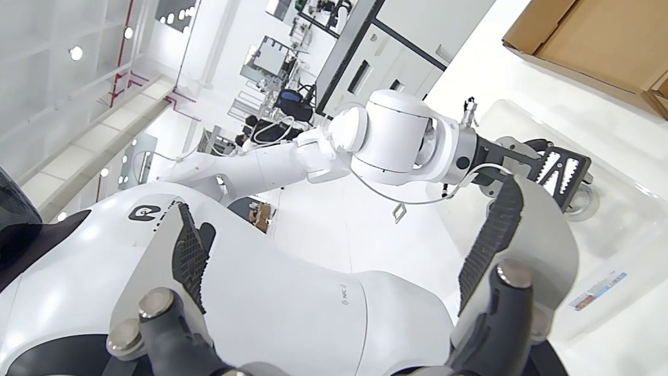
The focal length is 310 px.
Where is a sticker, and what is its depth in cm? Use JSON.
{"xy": [605, 284], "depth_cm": 33.4}
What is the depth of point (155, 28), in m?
4.893
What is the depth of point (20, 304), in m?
0.317
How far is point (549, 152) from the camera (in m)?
0.281
